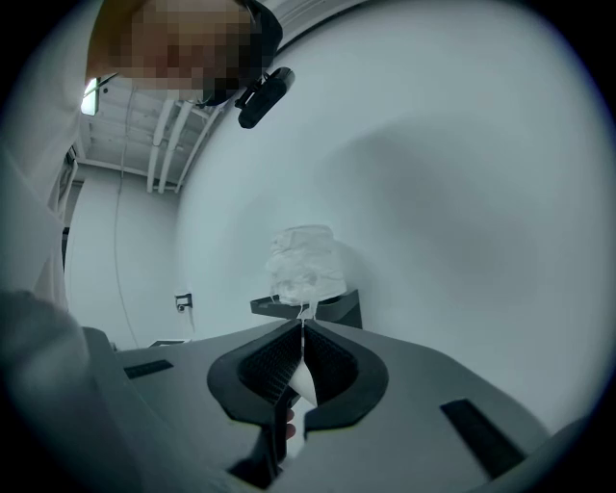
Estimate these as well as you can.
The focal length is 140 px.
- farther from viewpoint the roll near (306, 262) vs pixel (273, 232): Pixel (273, 232)
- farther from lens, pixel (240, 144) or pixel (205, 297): Pixel (205, 297)
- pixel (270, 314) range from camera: 199 mm
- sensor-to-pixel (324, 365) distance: 80 mm
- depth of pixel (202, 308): 660 mm
